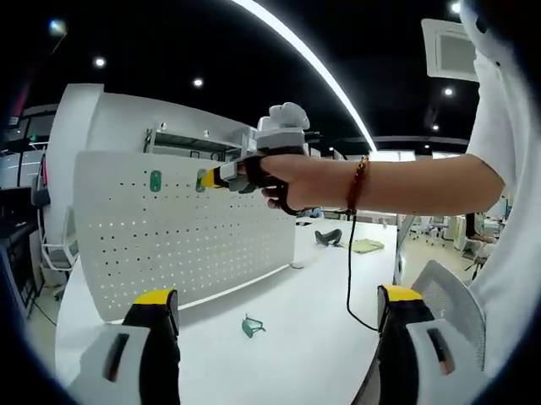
Camera-to-white table at column 286, row 354 range, in centimeters? Answer in JSON.

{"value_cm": 25}

Please compare the spare green hook at column 251, row 326 and the spot at pixel column 199, row 113 and say which is nearer to the camera. Answer in JSON.

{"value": "spare green hook at column 251, row 326"}

Depth estimate for the spot at pixel column 313, row 265, please. [centimeters] Answer in JSON.

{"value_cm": 72}

